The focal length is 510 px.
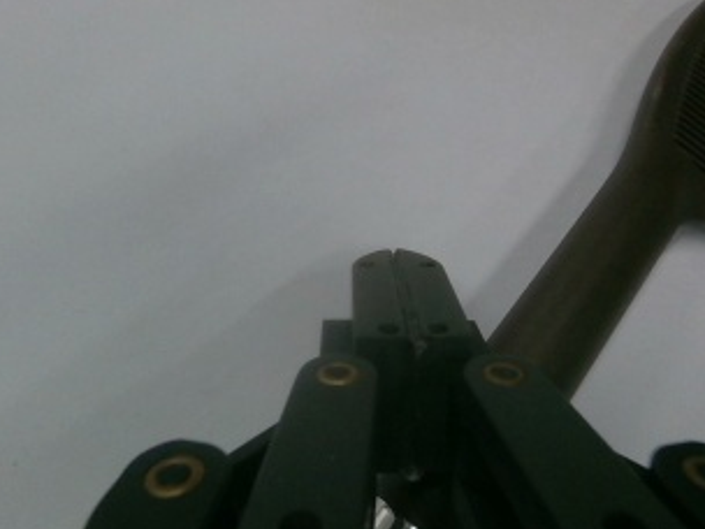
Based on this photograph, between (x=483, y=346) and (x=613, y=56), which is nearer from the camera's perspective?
(x=483, y=346)

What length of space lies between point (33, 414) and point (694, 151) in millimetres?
164

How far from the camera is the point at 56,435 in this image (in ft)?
0.349

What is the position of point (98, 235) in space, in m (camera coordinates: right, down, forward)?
(-0.065, -0.007, 0.126)

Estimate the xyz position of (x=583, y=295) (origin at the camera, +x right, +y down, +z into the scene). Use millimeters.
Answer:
(51, 7, 111)

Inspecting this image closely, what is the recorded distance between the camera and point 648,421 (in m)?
0.111

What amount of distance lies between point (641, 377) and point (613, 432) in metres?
0.018

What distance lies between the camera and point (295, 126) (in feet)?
0.468

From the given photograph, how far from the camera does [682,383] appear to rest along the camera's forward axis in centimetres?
11.5

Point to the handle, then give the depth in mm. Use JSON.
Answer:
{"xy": [594, 272], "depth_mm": 120}

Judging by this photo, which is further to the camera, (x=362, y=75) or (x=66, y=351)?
(x=362, y=75)

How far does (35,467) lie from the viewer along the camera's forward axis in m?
0.103

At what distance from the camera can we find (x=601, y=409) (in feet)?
0.344

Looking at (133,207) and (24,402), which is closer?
(24,402)

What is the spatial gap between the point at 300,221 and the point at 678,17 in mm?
145

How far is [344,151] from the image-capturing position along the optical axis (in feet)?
0.457

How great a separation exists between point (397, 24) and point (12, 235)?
0.419 feet

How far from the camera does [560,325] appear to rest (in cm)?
9.5
